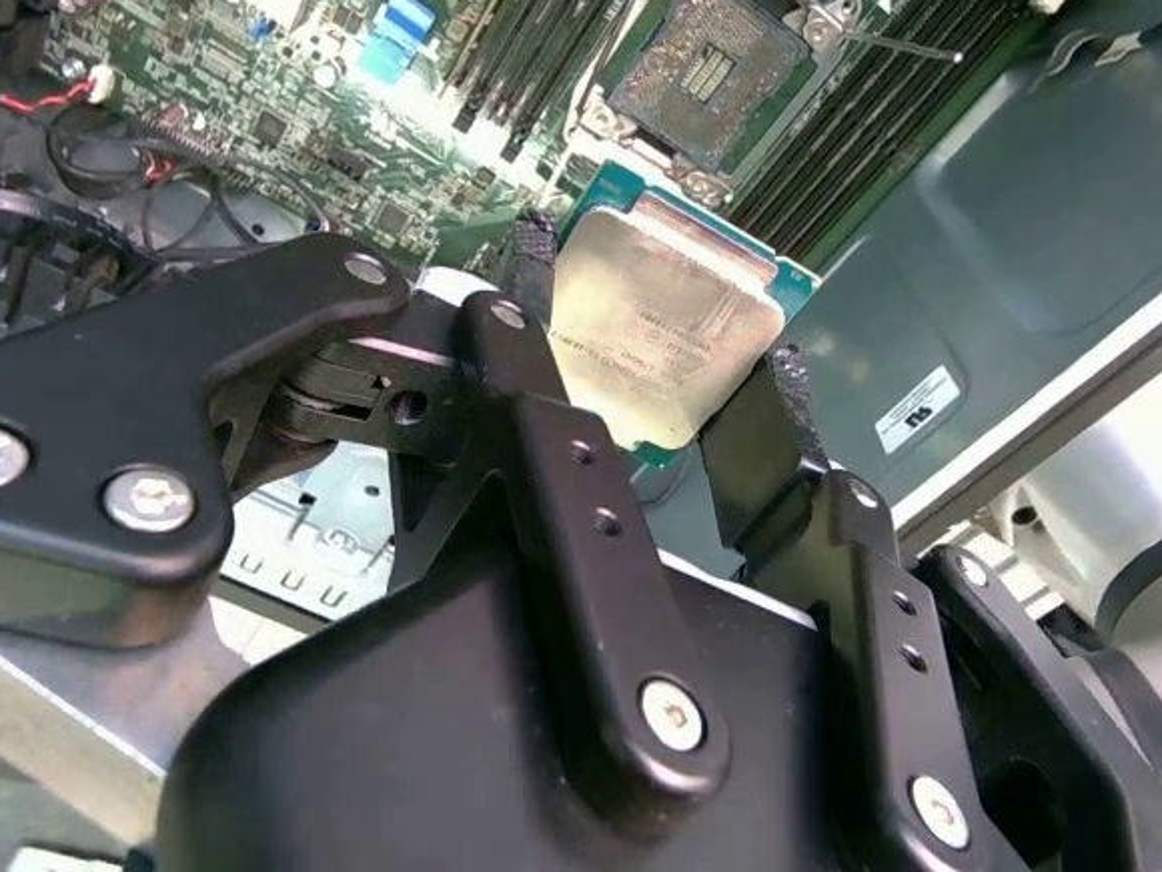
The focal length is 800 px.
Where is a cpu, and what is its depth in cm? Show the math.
Pixel: (656, 321)
Edges: (562, 251), (744, 379)
Apparent span = √((744 − 562)² + (379 − 251)²) = 223 px
True span ≈ 4.2 cm
Depth = focal length × true span ÷ apparent span = 800 × 4.2 ÷ 223 = 15.1 cm
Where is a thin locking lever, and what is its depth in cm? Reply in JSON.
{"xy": [910, 47], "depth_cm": 28.7}
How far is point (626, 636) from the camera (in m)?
0.067
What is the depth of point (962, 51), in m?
0.288
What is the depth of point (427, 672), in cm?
6.3
